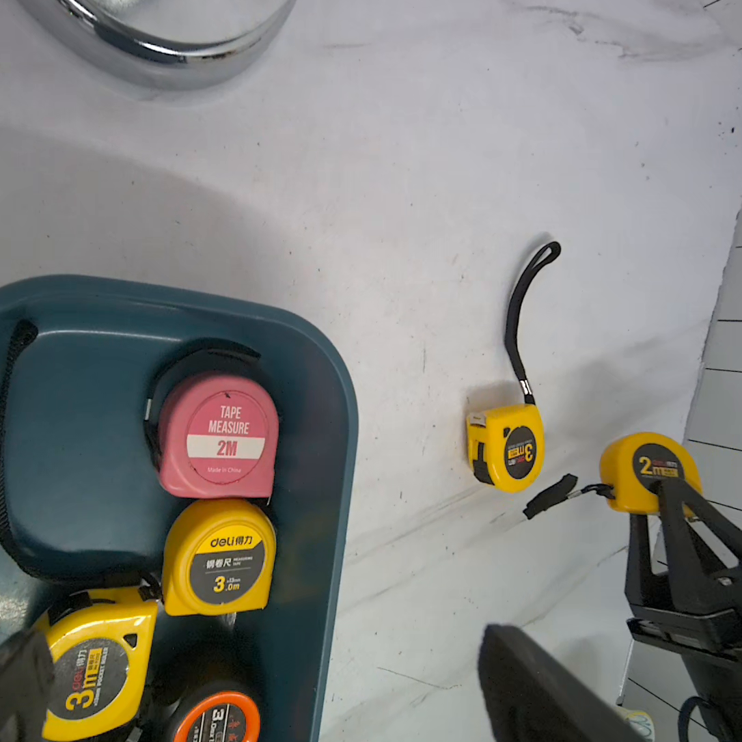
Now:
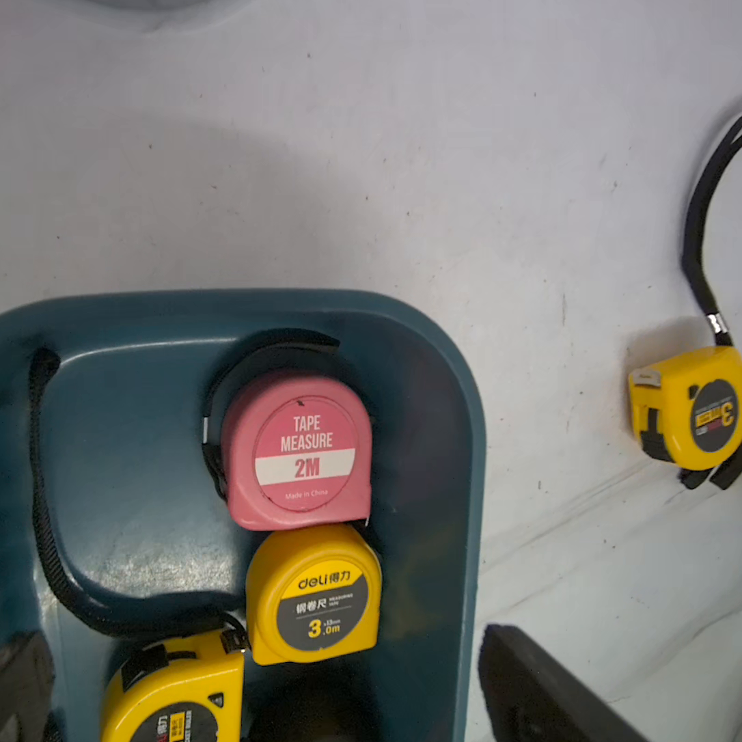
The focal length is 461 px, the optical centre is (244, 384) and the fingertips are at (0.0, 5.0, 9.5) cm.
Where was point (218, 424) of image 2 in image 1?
[159, 405]
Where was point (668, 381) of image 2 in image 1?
[490, 422]
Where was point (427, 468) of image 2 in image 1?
[318, 461]
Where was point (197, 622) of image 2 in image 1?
[118, 577]
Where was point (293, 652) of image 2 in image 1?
[200, 603]
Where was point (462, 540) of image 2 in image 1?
[336, 519]
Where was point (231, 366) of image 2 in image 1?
[175, 361]
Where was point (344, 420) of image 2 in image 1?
[259, 414]
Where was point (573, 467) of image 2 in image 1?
[425, 484]
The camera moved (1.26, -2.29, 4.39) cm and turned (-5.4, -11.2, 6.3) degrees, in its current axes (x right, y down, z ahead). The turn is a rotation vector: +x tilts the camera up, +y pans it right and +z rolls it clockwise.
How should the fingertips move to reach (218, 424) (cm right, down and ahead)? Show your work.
In image 1: (159, 405)
Lens distortion: small
With the camera's turn undone = (159, 405) rotated by (5.4, 11.2, -6.3) degrees = (250, 366)
Disparity in y = 366 − 424 = -58 px
Pixels from centre = 366 − 384 = -18 px
Depth = (focal length × move down − pixels from centre × move ahead) ÷ disparity = (461 × (-2.29) − (-18) × 4.39) ÷ (-58) = (-1055.69 − (-79.02)) ÷ (-58) = -976.67 ÷ (-58) = 16.8 cm
Right of the camera = (x − centre x) × depth ÷ focal length = (218 − 244) × 16.8 ÷ 461 = -0.9 cm
Down from the camera = (y − centre y) × depth ÷ focal length = (424 − 384) × 16.8 ÷ 461 = 1.5 cm
Offset = (right, down, depth) − fingertips = (-0.9, 1.5, 16.8) − (0.0, 5.0, 9.5) = (-0.9, -3.5, 7.3) cm
If I closed now, would that point be between the fingertips? no
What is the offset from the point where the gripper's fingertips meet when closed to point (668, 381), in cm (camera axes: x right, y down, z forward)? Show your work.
In image 1: (490, 422)
Lens distortion: small
With the camera's turn undone = (490, 422) rotated by (5.4, 11.2, -6.3) degrees = (621, 344)
Disparity in x = 621 − 668 = -47 px
Pixels from centre = 621 − 244 = 377 px
Depth = (focal length × move right − pixels from centre × move ahead) ÷ disparity = (461 × 1.26 − 377 × 4.39) ÷ (-47) = (580.86 − 1655.03) ÷ (-47) = -1074.17 ÷ (-47) = 22.9 cm
Right of the camera = (x − centre x) × depth ÷ focal length = (668 − 244) × 22.9 ÷ 461 = 21.1 cm
Down from the camera = (y − centre y) × depth ÷ focal length = (381 − 384) × 22.9 ÷ 461 = -0.1 cm
Offset = (right, down, depth) − fingertips = (21.1, -0.1, 22.9) − (0.0, 5.0, 9.5) = (21.1, -5.1, 13.4) cm
If I closed now, would that point be between the fingertips? no
